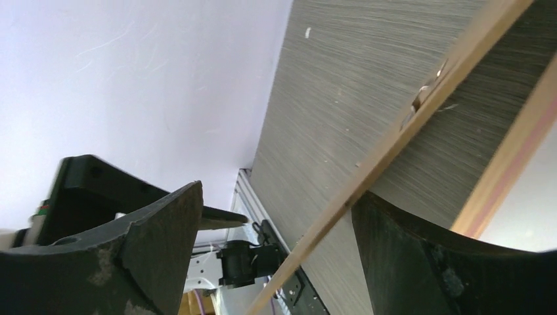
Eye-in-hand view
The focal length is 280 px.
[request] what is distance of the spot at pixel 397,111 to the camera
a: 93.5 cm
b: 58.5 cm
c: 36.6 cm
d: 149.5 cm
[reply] c
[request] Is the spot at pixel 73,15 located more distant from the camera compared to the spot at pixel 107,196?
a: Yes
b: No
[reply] a
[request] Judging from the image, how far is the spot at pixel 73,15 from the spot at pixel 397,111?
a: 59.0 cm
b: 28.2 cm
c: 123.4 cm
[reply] a
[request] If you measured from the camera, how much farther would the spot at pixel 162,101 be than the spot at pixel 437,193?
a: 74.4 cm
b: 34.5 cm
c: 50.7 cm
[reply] b
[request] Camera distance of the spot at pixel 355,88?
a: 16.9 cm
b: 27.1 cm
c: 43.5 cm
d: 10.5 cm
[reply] c
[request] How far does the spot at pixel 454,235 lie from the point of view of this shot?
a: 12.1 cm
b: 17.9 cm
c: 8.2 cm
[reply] c
